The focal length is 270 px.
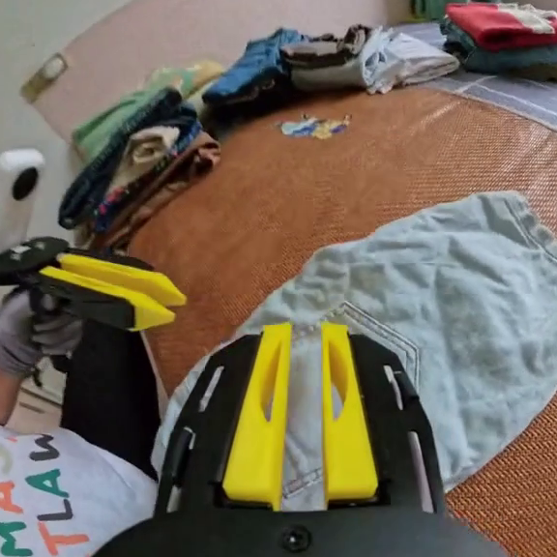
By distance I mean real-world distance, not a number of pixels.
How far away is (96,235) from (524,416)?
0.972 metres

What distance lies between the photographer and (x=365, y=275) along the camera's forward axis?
283mm

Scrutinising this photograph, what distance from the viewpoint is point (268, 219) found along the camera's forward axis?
0.444m

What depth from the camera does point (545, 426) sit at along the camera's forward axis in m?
0.136

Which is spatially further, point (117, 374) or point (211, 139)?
point (211, 139)

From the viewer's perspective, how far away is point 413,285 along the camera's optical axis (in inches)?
10.16

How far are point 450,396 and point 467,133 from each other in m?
0.466

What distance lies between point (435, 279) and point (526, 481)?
21.6 centimetres

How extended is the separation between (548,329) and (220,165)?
704 millimetres

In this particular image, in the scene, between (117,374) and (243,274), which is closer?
(243,274)

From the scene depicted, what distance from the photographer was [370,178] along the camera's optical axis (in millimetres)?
406

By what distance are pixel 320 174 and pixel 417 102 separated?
31.8cm

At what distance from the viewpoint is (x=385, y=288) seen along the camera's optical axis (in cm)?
26.8

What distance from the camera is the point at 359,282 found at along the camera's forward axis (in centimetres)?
28.2

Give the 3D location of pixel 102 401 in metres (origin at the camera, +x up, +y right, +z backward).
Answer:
(-0.235, -0.384, -0.474)

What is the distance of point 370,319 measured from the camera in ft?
0.843

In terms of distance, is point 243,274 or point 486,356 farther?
point 243,274

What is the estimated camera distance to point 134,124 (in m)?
0.594

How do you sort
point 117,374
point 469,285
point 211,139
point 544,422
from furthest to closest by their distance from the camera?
point 211,139, point 117,374, point 469,285, point 544,422

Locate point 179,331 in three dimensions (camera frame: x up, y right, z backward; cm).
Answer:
(-7.5, -15.2, -39.8)

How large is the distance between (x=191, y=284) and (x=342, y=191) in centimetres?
27.9

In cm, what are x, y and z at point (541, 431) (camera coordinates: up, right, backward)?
(-12.3, 22.9, -13.7)

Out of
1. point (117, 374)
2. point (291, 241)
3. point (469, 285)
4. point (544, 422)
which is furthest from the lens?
point (117, 374)
